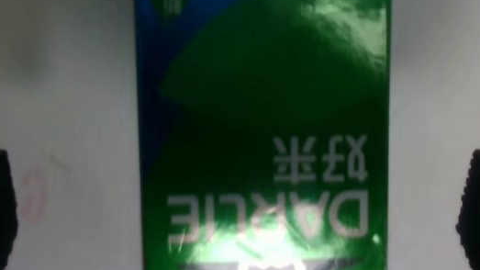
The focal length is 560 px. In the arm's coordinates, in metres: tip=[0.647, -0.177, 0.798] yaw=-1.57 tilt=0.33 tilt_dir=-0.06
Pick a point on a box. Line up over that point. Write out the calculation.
Box: at (263, 61)
Where the gripper would land: (241, 191)
Error right in the picture ≈ 0.004 m
Error up in the picture ≈ 0.028 m
Picture right, in the arm's axes = (cos(yaw), sin(yaw)) = (cos(-1.57), sin(-1.57)) = (0.001, -1.000)
Picture up, in the arm's axes = (-sin(yaw), cos(yaw)) = (1.000, 0.001)
Move = error right · picture right + error up · picture up = 0.004 · (0.001, -1.000) + 0.028 · (1.000, 0.001) = (0.028, -0.004) m
New position = tip + move = (0.647, -0.177) + (0.028, -0.004) = (0.675, -0.181) m
Length of the move = √(0.028² + (-0.004)²) = 0.028 m
Lined up before moving (within 0.02 m)? 0.028 ≥ 0.02, so no
